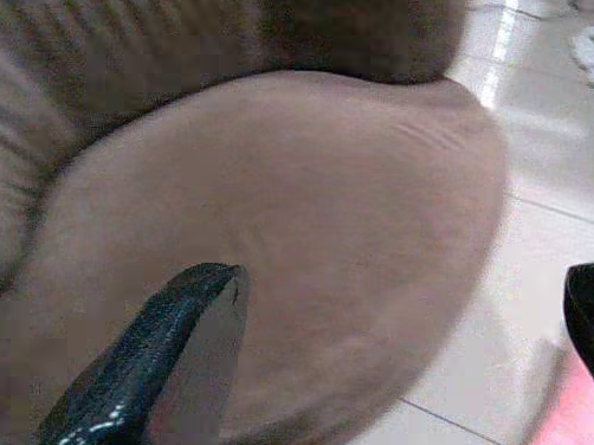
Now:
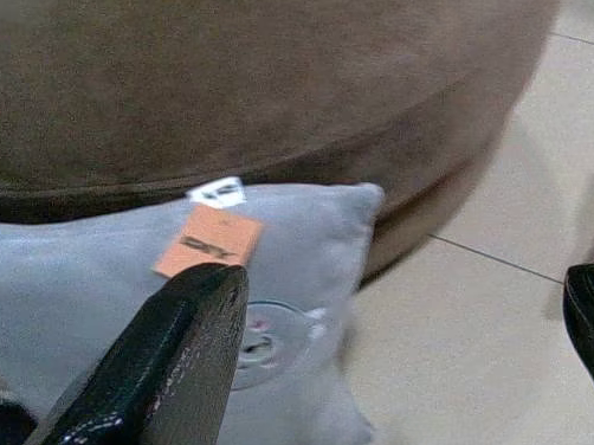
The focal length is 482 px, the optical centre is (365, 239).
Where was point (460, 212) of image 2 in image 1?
[426, 376]
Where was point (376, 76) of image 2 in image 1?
[340, 365]
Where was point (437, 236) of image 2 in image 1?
[405, 400]
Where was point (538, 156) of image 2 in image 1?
[495, 321]
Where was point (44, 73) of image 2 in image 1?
hidden
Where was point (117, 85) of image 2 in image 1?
hidden
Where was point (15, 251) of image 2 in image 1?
out of view
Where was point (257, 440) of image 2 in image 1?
out of view
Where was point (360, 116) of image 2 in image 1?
[327, 394]
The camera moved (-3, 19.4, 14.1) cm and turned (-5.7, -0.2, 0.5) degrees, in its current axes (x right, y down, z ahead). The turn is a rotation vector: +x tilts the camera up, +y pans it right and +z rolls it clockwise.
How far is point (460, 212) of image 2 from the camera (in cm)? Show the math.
Same point in image 1: (426, 376)
Lens distortion: small
With the camera's turn undone = (426, 376) rotated by (5.7, 0.2, -0.5) degrees = (427, 325)
Parallax in y = 325 - 212 = 113 px
Pixels from centre = 325 - 239 = 86 px
Depth = (focal length · move down - pixels from centre · move ahead) / parallax = (482 · 19.4 - 86 · 14.1) / 113 = (9350.8 - 1212.6) / 113 = 8138.2 / 113 = 72.0 cm
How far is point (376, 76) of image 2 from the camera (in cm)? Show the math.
Same point in image 1: (340, 365)
Lens distortion: small
With the camera's turn undone = (340, 365) rotated by (5.7, 0.2, -0.5) degrees = (343, 315)
Parallax in y = 315 - 76 = 239 px
Pixels from centre = 315 - 239 = 76 px
Depth = (focal length · move down - pixels from centre · move ahead) / parallax = (482 · 19.4 - 76 · 14.1) / 239 = (9350.8 - 1071.6) / 239 = 8279.2 / 239 = 34.6 cm
